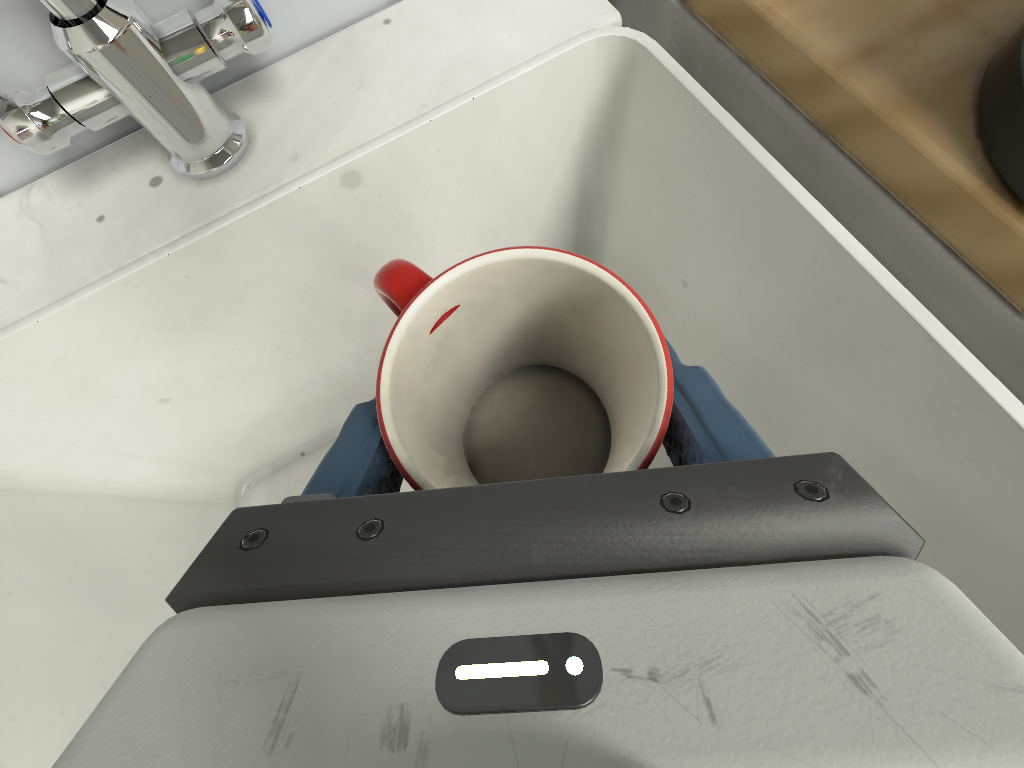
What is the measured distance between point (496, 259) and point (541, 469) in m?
0.102

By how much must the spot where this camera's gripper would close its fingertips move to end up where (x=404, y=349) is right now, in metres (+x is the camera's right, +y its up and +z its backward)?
(-0.037, 0.004, 0.038)

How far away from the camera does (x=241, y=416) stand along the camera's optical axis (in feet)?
1.400

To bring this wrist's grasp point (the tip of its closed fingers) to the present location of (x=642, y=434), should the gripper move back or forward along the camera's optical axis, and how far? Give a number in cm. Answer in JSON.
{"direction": "back", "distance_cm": 4.8}

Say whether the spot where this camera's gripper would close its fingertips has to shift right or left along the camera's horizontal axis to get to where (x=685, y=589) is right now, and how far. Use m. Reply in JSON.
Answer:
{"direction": "right", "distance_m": 0.017}

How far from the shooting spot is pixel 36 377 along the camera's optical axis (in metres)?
0.286

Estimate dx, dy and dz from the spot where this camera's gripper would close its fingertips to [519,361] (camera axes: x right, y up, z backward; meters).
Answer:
(-0.002, 0.005, -0.038)

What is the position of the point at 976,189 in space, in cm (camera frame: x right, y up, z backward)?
(21.3, 8.9, -19.7)

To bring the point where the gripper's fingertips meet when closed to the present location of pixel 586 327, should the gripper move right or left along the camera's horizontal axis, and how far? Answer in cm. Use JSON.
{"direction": "right", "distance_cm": 2.1}

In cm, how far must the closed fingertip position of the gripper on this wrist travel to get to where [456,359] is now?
2.7

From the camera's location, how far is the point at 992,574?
229 mm

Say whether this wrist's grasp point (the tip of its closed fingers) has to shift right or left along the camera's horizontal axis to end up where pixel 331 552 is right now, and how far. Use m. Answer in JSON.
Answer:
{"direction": "left", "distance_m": 0.034}

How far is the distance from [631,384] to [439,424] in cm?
7.2

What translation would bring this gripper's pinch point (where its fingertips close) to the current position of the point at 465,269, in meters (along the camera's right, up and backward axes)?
(-0.019, 0.028, 0.038)

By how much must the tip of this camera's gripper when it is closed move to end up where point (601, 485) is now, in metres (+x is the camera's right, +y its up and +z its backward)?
(0.010, -0.023, 0.090)

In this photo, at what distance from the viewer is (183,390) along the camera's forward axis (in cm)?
36.0

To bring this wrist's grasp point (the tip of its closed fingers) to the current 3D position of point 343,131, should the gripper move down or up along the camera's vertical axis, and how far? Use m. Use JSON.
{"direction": "up", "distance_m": 0.156}

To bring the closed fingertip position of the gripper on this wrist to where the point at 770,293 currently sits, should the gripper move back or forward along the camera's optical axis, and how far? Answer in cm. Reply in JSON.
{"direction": "forward", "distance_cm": 11.1}

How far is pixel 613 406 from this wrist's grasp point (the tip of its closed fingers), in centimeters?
4.3

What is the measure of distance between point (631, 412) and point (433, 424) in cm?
7.0
